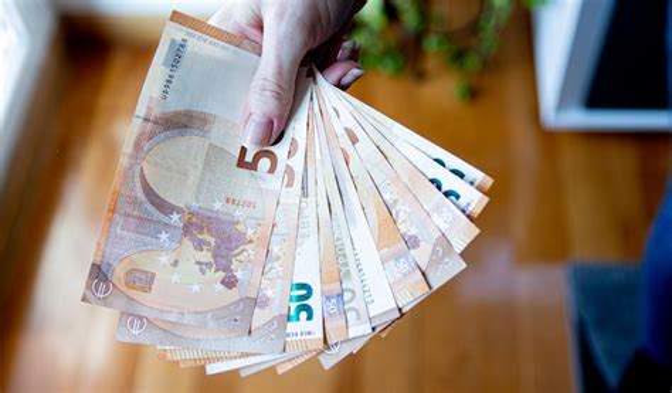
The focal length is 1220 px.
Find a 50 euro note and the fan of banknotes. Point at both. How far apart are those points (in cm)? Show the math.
50 euro note: at (189, 189), depth: about 55.6 cm
Fan of banknotes: at (271, 217), depth: about 56.6 cm
Gap across the image: about 3.9 cm
Depth gap = 56.6 - 55.6 = 1.0 cm
Total distance = sqrt(gap across the image^2 + depth gap^2) = sqrt(3.9^2 + 1.0^2) = 4.0 cm
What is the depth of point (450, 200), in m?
0.585
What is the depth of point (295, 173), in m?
0.580
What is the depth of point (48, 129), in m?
0.649
